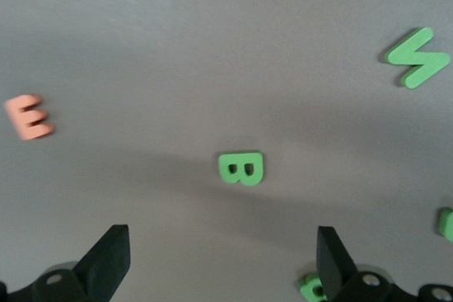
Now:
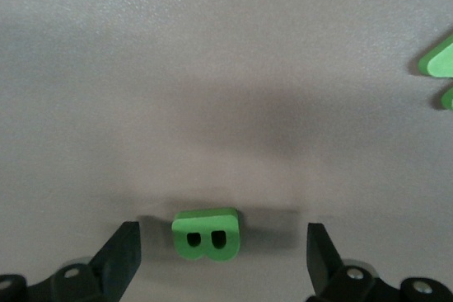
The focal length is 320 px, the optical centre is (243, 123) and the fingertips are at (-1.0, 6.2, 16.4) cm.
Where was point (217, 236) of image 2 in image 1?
[248, 167]
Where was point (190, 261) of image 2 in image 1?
[230, 184]
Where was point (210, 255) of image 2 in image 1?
[243, 180]
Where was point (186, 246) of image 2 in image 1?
[228, 173]
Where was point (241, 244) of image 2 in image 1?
[264, 174]
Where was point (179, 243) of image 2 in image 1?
[223, 171]
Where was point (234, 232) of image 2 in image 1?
[259, 165]
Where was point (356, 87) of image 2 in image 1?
[342, 70]
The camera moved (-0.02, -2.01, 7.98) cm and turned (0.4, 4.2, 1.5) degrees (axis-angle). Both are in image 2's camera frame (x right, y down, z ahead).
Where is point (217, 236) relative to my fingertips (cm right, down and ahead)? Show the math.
In image 1: (248, 167)
Lens distortion: small
Corrected for the turn = (248, 167) rotated by (-0.4, -4.2, -1.5) degrees = (226, 170)
Shift in y = 170 - 236 = -66 px
Pixels from centre = 170 - 123 = 47 px
Depth = (focal length * move down - pixels from centre * move ahead) / shift = (320 * (-2.01) - 47 * 7.98) / (-66) = (-643.2 - 375.06) / (-66) = -1018.26 / (-66) = 15.4 cm
Right of the camera = (x - centre x) * depth / focal length = (217 - 243) * 15.4 / 320 = -1.3 cm
Down from the camera = (y - centre y) * depth / focal length = (236 - 123) * 15.4 / 320 = 5.4 cm
Offset = (right, down, depth) - fingertips = (-1.3, 5.4, 15.4) - (-1.0, 6.2, 16.4) = (-0.3, -0.8, -1.0) cm
Would the fingertips close on that exact spot? yes
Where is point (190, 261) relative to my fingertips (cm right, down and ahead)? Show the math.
In image 1: (230, 184)
Lens distortion: small
Corrected for the turn = (230, 184) rotated by (-0.4, -4.2, -1.5) degrees = (208, 187)
Shift in y = 187 - 261 = -74 px
Pixels from centre = 187 - 123 = 64 px
Depth = (focal length * move down - pixels from centre * move ahead) / shift = (320 * (-2.01) - 64 * 7.98) / (-74) = (-643.2 - 510.72) / (-74) = -1153.92 / (-74) = 15.6 cm
Right of the camera = (x - centre x) * depth / focal length = (190 - 243) * 15.6 / 320 = -2.6 cm
Down from the camera = (y - centre y) * depth / focal length = (261 - 123) * 15.6 / 320 = 6.7 cm
Offset = (right, down, depth) - fingertips = (-2.6, 6.7, 15.6) - (-1.0, 6.2, 16.4) = (-1.6, 0.5, -0.8) cm
Would the fingertips close on that exact spot? yes
